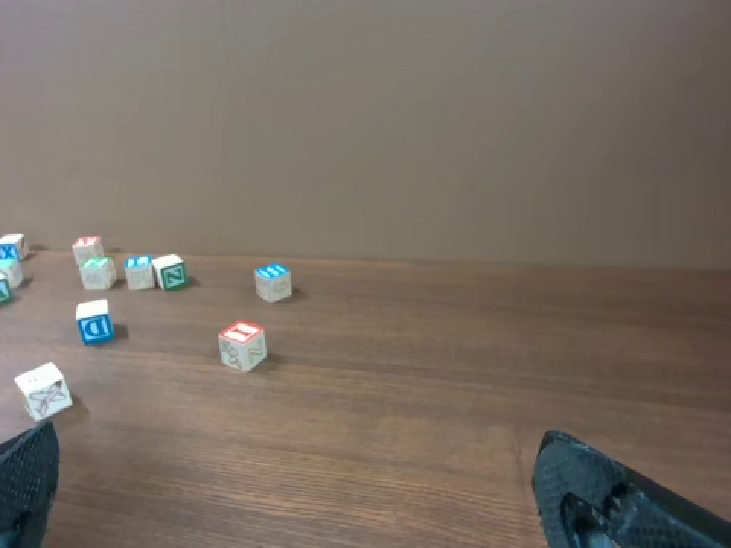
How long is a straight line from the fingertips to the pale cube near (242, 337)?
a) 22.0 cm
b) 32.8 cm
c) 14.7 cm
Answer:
b
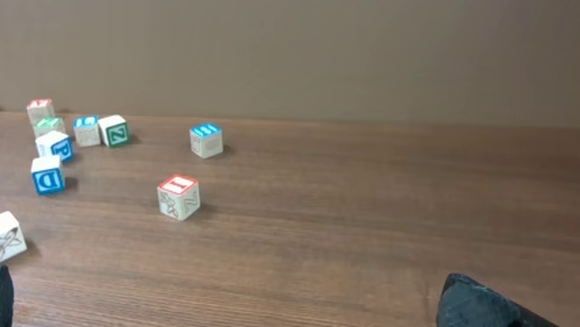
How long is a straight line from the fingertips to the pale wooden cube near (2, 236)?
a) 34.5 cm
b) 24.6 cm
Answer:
a
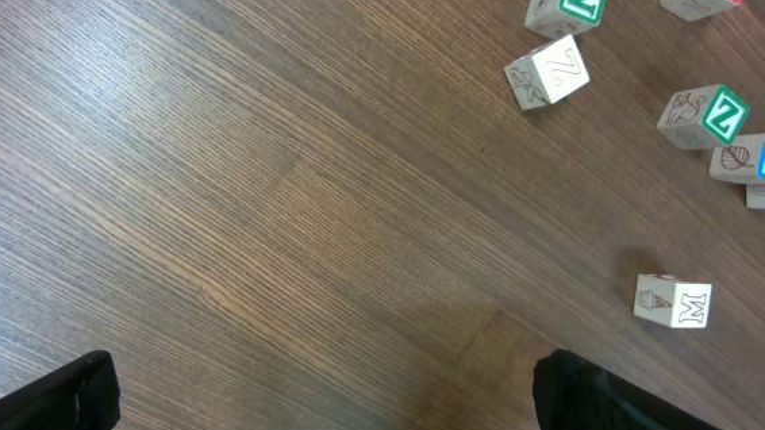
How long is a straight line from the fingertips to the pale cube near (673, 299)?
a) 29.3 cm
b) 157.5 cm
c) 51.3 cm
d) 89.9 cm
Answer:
a
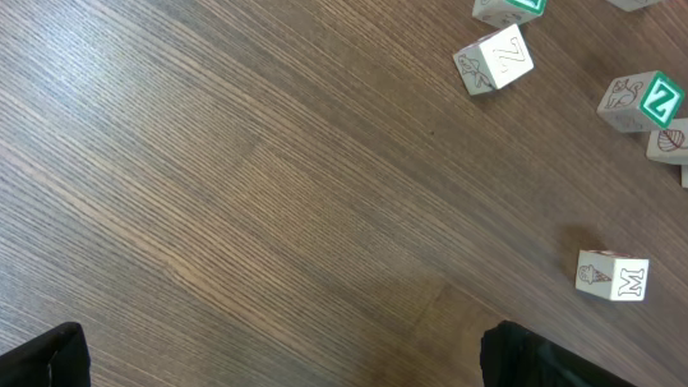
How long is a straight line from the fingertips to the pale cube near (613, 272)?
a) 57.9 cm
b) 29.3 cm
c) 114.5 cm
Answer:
b
